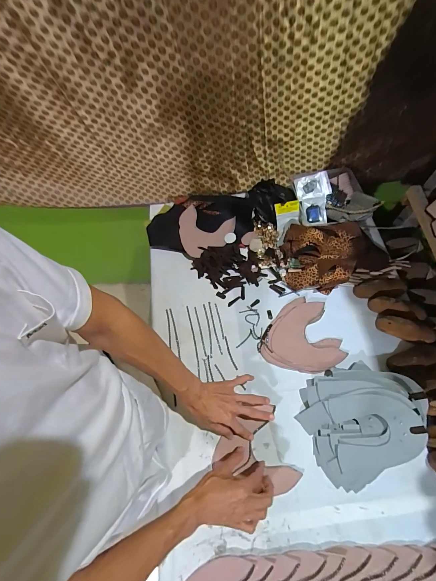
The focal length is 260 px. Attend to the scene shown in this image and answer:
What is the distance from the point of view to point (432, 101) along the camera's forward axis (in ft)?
2.17

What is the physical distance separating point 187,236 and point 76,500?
625mm

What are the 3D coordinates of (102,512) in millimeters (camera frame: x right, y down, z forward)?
(-132, 257, 314)

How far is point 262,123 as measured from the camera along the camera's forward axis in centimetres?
72.4

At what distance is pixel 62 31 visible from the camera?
0.53 meters

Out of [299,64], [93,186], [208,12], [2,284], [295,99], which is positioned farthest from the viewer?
[93,186]

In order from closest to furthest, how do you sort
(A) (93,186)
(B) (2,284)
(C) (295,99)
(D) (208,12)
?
(B) (2,284) < (D) (208,12) < (C) (295,99) < (A) (93,186)

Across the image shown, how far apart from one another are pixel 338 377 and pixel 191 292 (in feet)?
1.38

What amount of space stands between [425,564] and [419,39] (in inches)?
42.01

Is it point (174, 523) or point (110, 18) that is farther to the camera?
point (110, 18)

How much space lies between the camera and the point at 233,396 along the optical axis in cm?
54.8

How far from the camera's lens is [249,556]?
0.50m

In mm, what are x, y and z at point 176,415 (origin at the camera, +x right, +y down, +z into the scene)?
(-91, 284, 601)

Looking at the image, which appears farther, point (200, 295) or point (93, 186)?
point (93, 186)

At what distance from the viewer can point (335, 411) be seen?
550 millimetres

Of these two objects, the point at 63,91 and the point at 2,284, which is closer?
the point at 2,284

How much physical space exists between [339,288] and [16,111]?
96.4 centimetres

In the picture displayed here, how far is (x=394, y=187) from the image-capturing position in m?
0.96

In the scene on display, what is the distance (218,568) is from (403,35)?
115.0 cm

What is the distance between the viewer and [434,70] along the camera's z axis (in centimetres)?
59.8

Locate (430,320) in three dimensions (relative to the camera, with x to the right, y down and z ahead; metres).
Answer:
(0.565, 0.078, 0.654)

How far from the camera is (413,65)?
588mm

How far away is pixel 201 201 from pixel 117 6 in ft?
1.45
